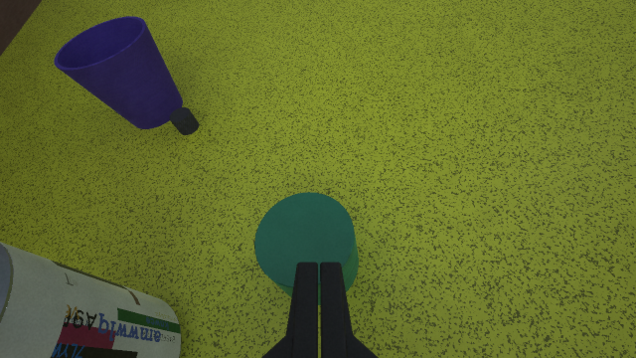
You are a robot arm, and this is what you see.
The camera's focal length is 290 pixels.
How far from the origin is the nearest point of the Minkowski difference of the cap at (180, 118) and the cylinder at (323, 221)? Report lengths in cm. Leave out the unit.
15.9
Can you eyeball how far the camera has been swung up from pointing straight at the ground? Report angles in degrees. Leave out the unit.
36
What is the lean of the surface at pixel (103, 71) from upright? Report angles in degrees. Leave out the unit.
9
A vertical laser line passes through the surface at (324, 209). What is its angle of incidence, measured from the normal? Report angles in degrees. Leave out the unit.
0
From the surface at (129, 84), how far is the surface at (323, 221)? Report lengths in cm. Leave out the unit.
22.4
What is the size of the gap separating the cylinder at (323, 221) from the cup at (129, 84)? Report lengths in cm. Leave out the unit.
19.1
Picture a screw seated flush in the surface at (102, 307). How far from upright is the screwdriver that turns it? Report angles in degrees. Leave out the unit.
90
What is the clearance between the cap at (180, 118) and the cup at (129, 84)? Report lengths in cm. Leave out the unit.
1.8
